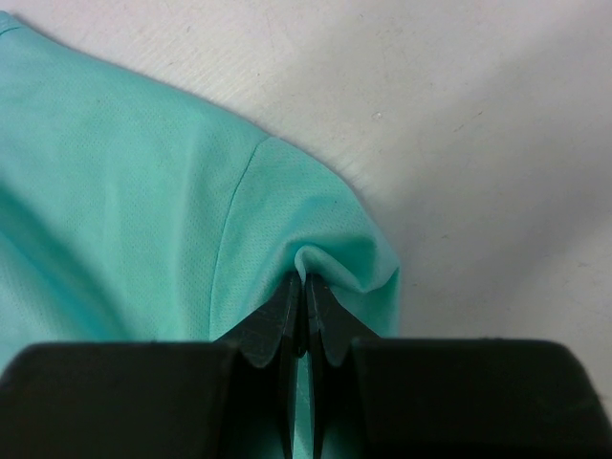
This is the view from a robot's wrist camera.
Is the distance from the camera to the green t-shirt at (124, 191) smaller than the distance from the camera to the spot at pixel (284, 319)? no
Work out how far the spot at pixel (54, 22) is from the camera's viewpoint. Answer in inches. roughly 6.6 inches
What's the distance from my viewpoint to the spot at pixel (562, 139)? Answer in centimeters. roughly 13.4 centimeters
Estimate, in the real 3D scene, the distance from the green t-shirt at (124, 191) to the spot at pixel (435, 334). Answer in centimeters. roughly 15.0 centimeters
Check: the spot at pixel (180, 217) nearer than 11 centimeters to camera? no
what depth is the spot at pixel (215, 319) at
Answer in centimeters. roughly 16.6 centimeters
